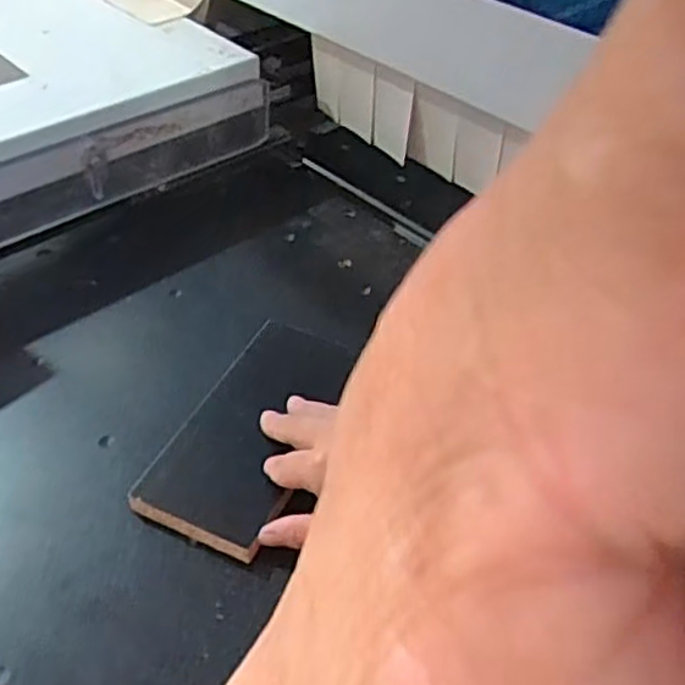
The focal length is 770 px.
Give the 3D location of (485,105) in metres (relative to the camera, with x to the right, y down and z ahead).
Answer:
(0.117, -0.194, 0.627)

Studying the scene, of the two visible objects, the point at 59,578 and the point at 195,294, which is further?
the point at 195,294

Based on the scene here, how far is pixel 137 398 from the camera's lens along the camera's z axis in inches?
22.65

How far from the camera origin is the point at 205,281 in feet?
2.245

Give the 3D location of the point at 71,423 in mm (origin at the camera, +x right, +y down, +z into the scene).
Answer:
(-197, 58, 555)

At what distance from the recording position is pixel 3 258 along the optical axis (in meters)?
0.680

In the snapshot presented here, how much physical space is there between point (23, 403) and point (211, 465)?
158mm

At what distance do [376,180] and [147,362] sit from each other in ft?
1.220

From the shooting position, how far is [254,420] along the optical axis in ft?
1.853

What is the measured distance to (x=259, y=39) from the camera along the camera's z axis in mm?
1315

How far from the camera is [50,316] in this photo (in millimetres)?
721

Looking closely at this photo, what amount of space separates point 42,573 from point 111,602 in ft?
0.162

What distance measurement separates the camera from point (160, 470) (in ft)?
1.689

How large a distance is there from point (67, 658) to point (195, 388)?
0.691ft

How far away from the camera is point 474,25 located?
0.577 meters

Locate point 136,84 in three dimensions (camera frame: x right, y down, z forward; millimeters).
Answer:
(-196, -244, 718)

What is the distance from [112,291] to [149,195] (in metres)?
0.115

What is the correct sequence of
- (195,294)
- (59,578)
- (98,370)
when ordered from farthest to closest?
1. (195,294)
2. (98,370)
3. (59,578)

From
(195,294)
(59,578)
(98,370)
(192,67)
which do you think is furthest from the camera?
(192,67)

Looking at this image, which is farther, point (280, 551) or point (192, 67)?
point (192, 67)

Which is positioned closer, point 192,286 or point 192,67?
point 192,286

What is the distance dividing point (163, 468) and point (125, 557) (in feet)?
0.205

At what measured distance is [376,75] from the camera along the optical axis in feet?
2.463
